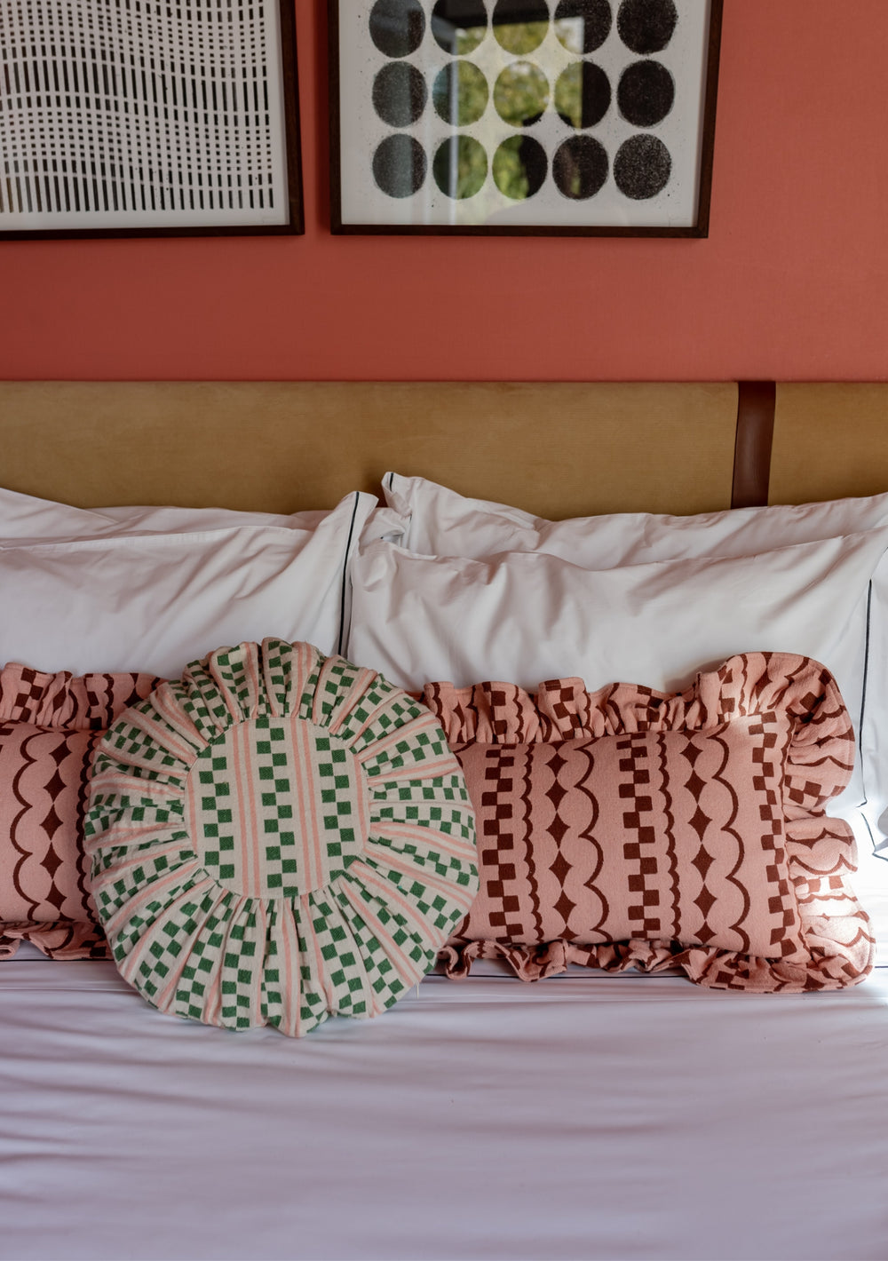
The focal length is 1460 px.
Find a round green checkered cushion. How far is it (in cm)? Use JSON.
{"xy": [279, 840], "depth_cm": 155.3}
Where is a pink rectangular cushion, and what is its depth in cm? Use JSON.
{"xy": [662, 828], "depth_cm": 159.9}
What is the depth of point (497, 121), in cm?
200.0
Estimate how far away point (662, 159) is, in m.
2.004
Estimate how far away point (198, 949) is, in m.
1.519
